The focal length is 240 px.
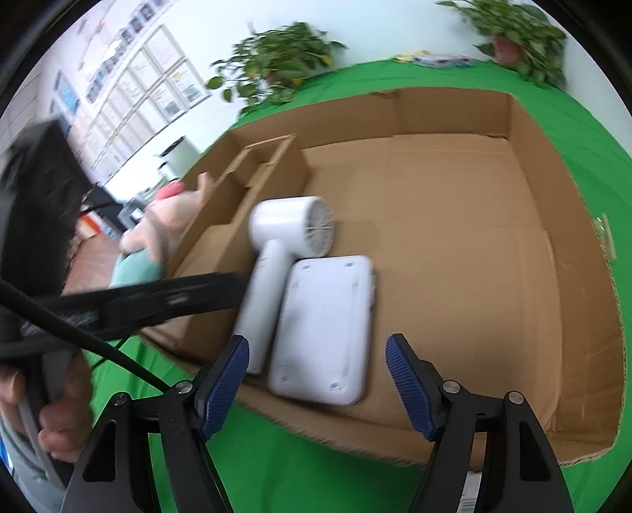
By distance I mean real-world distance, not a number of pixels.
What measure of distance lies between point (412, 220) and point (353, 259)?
7.8 centimetres

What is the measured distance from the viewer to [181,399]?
0.064 meters

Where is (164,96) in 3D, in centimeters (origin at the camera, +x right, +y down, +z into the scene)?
(-101.6, -119.0, 104.3)

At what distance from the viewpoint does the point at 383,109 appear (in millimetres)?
257

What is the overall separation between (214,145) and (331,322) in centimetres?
35.9

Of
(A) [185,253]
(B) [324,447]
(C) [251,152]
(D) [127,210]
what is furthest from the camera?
(D) [127,210]

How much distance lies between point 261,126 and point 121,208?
12.430 ft

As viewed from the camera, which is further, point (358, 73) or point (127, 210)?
point (127, 210)

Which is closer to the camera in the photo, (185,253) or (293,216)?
(293,216)

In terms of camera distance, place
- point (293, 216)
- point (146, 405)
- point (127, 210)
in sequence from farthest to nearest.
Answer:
point (127, 210)
point (293, 216)
point (146, 405)

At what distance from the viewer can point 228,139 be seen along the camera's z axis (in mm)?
360

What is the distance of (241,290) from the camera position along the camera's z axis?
12.8 centimetres

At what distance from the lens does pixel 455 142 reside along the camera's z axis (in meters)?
0.240

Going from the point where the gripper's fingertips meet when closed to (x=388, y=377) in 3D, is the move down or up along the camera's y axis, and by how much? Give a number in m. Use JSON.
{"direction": "down", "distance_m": 0.033}

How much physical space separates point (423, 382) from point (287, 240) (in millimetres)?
152

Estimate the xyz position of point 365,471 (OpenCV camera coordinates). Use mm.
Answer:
(33, 134, 122)

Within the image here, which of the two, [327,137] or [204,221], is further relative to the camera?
[327,137]

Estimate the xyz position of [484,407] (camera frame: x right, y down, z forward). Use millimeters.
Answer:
(60, 47, 61)

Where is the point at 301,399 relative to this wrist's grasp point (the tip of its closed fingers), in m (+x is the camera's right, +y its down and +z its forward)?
(-0.011, 0.049, 0.021)

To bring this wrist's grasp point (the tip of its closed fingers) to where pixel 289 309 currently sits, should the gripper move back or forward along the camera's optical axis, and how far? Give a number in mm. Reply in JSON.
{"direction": "forward", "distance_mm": 48}

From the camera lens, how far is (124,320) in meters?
0.069

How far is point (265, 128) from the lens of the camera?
13.28 inches

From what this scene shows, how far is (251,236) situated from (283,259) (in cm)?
4.0

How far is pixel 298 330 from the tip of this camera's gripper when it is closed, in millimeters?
38

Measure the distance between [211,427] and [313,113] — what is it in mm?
366

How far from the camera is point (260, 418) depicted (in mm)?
169

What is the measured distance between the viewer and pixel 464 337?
0.141 meters
